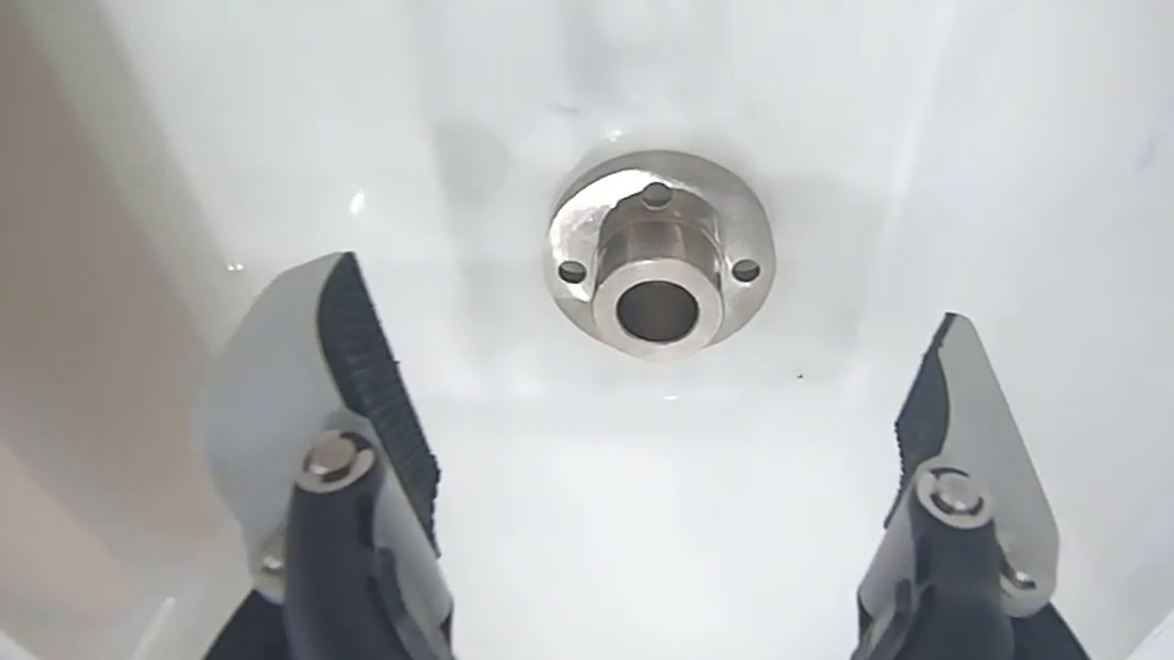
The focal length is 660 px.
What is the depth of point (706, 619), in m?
0.291
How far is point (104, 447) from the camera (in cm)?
14.8
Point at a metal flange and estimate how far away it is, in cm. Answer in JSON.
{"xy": [659, 250], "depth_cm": 14.0}
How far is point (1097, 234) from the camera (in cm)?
16.0
